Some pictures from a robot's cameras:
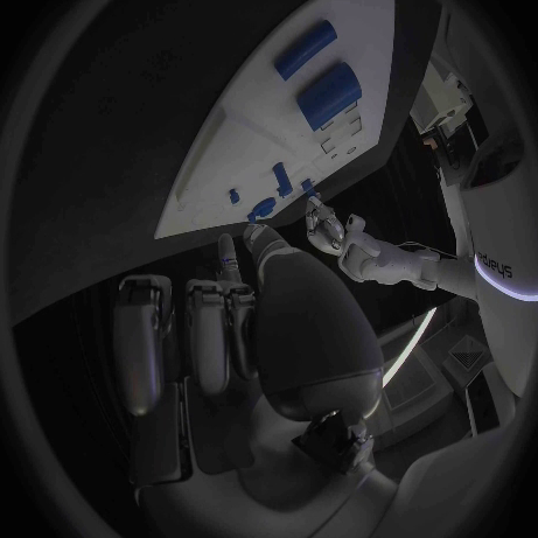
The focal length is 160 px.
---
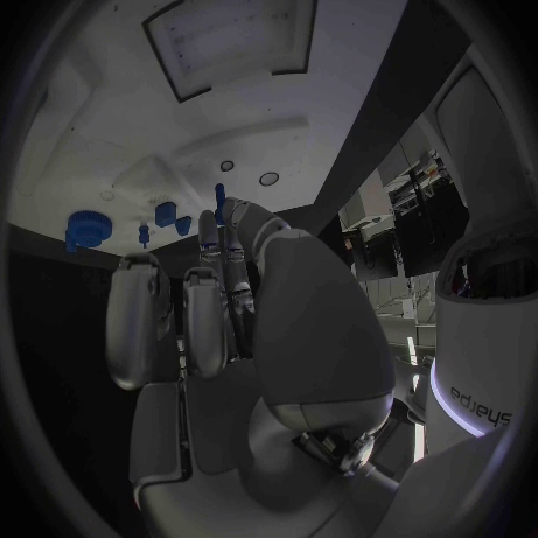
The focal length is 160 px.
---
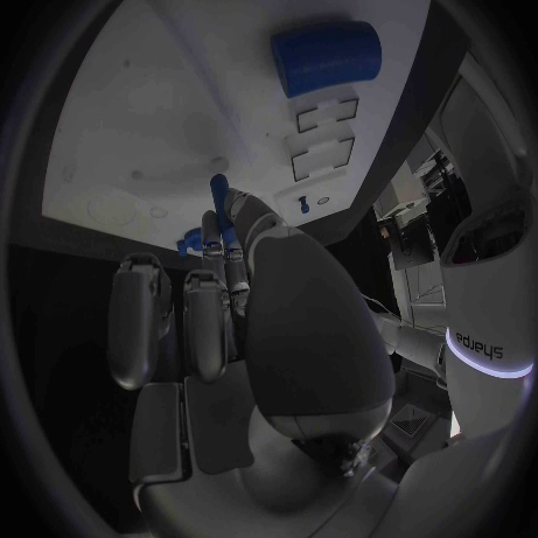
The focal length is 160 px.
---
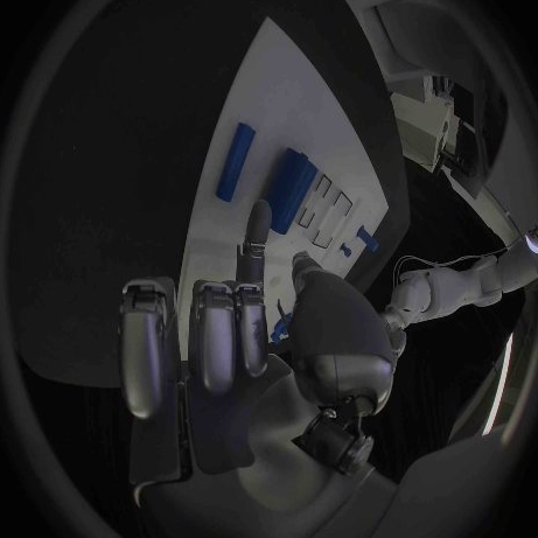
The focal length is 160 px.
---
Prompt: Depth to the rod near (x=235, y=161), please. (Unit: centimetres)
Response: 10.6

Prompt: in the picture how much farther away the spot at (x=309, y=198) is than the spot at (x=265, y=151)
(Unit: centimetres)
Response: 4.2

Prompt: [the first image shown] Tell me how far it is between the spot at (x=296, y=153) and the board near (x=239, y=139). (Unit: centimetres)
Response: 12.2

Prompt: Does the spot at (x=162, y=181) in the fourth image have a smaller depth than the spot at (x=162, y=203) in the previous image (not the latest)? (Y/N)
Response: Y

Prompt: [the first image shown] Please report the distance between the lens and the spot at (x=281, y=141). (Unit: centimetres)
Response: 17.8

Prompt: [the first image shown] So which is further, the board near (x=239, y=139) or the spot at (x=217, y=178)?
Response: spot at (x=217, y=178)

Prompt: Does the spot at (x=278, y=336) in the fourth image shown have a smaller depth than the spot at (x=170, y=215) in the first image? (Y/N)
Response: N

